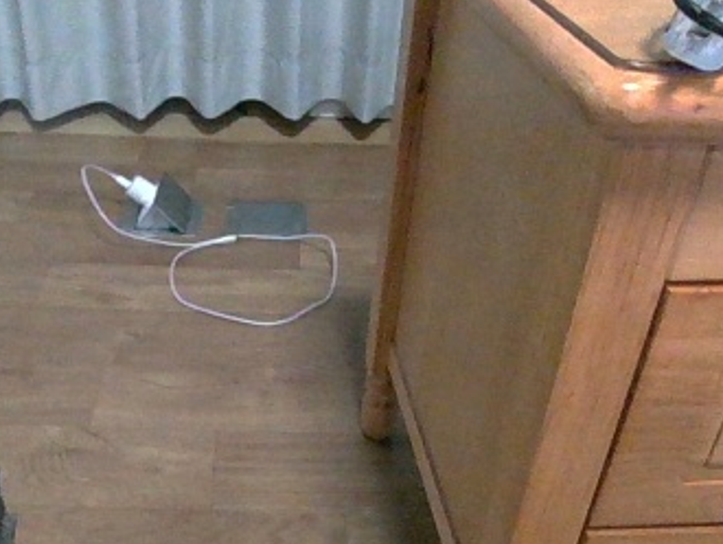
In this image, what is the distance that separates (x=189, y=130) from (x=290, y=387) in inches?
31.50

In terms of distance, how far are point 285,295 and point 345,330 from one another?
10.9cm

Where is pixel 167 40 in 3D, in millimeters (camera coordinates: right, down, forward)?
(-341, -405, 1529)

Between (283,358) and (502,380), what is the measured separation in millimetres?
574

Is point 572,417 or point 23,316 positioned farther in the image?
point 23,316

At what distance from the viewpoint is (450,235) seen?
24.29 inches

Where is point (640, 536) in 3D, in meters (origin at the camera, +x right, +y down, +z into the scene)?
(0.147, 0.140, 0.470)

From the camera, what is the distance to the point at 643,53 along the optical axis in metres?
0.34

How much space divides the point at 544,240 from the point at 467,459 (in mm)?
211

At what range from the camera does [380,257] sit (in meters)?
0.82

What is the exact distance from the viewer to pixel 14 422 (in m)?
0.89

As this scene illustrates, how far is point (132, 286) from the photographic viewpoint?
44.88 inches

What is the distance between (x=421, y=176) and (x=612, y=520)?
0.33 metres

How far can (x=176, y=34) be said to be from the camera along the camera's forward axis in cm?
152.4

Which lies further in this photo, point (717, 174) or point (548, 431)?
point (548, 431)

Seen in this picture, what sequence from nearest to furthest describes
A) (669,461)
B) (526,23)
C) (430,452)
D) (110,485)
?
(526,23) → (669,461) → (430,452) → (110,485)

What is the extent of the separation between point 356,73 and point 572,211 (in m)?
1.28

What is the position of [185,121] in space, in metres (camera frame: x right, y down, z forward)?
(-0.337, -0.285, 1.657)

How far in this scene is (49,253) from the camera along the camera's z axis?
1.19 meters

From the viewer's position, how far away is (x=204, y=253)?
4.059 ft

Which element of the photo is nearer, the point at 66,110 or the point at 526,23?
the point at 526,23

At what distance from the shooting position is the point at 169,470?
0.85 m

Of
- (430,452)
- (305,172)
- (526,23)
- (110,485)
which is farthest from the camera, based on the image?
(305,172)
